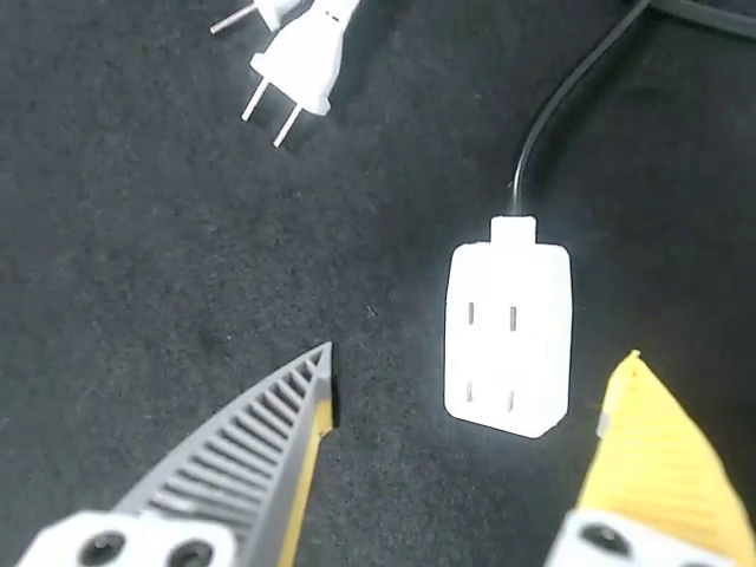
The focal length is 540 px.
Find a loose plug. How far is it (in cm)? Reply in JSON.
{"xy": [301, 65], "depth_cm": 15.0}
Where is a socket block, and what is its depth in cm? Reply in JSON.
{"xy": [508, 343], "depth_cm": 14.3}
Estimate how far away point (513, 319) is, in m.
0.142
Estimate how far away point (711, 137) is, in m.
0.152
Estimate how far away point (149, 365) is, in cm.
17.7
